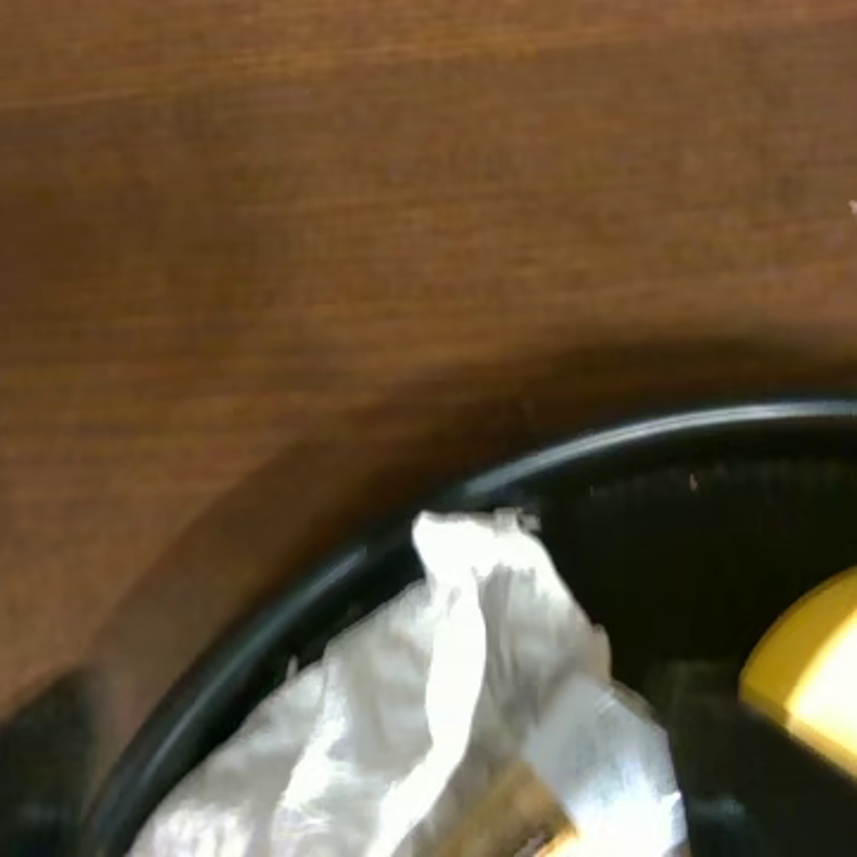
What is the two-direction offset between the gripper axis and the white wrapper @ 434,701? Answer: 10 mm right, then 44 mm down
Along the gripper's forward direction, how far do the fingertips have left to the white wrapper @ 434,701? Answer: approximately 43 mm
